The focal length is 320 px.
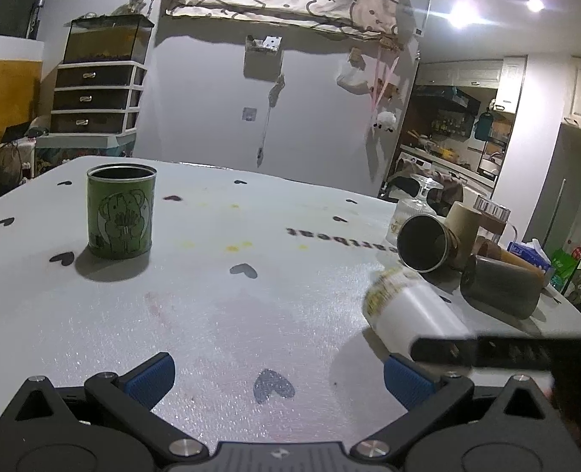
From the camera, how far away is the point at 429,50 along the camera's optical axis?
248.2cm

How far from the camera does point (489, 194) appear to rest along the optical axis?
1961 mm

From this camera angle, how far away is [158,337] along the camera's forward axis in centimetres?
20.4

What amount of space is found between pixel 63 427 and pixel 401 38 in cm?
154.8

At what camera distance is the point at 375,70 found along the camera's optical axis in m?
1.212

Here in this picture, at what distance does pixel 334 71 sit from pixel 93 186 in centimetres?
121.1

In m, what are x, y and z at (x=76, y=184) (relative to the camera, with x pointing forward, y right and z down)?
(0.460, -0.369, -0.104)

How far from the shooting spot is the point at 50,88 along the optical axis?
100.9cm

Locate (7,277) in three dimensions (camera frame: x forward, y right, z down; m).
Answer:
(0.206, -0.263, 0.026)

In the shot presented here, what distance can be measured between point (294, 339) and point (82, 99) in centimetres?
116.9

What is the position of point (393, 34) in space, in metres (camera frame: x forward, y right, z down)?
(1.095, 0.431, -0.866)

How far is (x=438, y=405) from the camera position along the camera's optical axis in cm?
7.0

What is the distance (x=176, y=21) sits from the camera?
1029 mm

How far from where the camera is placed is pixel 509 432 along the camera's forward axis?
0.050 m

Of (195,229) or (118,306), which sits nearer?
(118,306)

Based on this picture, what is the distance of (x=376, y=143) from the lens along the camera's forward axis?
1.356 meters

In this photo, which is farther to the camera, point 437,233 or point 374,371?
point 437,233

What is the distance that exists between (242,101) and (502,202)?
69.39 inches

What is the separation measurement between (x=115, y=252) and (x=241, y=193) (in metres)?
0.321

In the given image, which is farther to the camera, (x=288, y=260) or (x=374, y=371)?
(x=288, y=260)

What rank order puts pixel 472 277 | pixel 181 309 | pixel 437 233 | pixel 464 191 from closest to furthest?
pixel 181 309 → pixel 472 277 → pixel 437 233 → pixel 464 191

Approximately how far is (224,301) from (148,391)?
163 mm

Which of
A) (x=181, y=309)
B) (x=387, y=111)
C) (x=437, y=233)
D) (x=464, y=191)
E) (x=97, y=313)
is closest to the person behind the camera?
(x=97, y=313)
